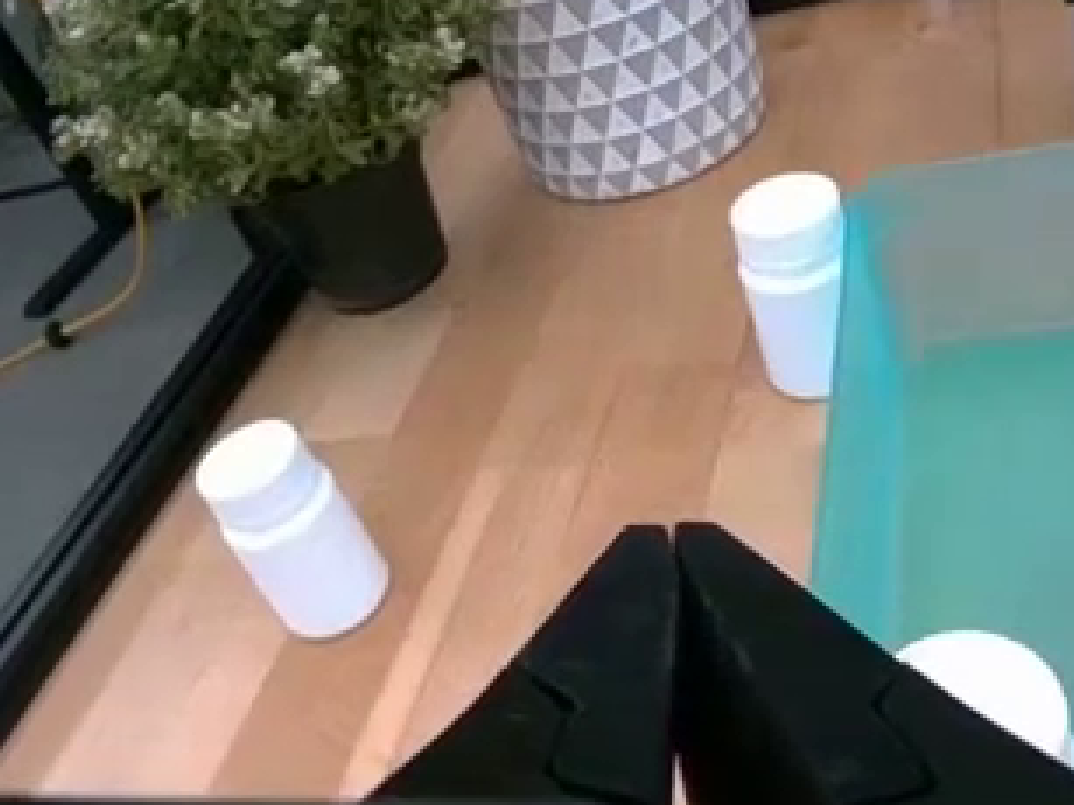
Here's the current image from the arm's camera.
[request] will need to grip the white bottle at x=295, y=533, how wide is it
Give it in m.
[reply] around 0.040 m
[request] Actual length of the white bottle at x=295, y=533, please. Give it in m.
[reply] around 0.080 m
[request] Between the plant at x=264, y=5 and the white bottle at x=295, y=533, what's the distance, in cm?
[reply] around 20.0 cm
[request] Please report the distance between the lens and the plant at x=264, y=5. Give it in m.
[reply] around 0.423 m
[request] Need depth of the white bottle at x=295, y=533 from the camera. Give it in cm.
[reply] around 36.8 cm
